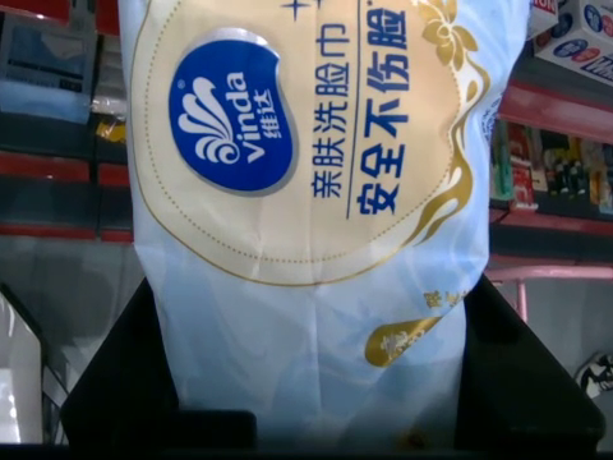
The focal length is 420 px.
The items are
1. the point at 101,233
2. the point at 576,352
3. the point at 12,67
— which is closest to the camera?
the point at 12,67

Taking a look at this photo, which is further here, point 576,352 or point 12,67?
point 576,352

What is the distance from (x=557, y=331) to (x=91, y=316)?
5.541ft

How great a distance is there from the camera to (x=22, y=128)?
588mm

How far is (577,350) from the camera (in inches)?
69.22

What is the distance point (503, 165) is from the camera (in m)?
0.98

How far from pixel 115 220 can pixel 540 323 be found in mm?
1577

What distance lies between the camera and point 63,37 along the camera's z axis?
0.59 m

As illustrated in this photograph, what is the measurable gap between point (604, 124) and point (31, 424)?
105.7 cm

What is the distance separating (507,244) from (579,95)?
1034 mm

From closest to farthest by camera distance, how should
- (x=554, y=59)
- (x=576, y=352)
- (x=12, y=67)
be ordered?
(x=554, y=59) → (x=12, y=67) → (x=576, y=352)

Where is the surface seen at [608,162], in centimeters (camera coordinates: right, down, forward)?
(78.2, -17.5, 115.7)

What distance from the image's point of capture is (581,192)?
1103mm

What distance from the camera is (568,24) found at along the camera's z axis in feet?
1.31

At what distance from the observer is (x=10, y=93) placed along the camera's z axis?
1.837 feet

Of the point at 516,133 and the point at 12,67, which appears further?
the point at 516,133

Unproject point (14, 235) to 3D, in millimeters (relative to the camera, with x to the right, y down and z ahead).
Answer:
(-712, 14, 958)

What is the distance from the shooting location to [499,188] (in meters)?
0.96

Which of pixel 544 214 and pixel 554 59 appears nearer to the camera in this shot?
pixel 554 59

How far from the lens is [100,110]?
2.001 feet

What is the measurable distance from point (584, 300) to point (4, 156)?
202.3cm

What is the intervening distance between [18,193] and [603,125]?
1.09m

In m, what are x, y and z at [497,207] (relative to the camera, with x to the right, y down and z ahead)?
(0.420, -0.048, 0.968)
